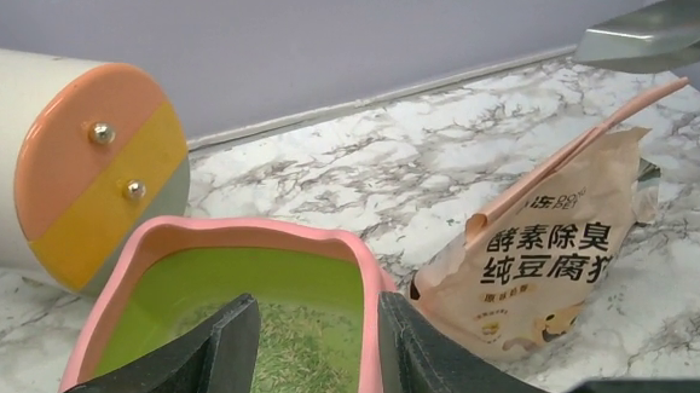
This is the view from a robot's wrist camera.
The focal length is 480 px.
**Question:** Distance the end effector must still advance to draw level with the paper bag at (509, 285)?
**Answer:** About 13.6 centimeters

**Question:** Is the paper bag on the gripper's right or left side?
**Answer:** Right

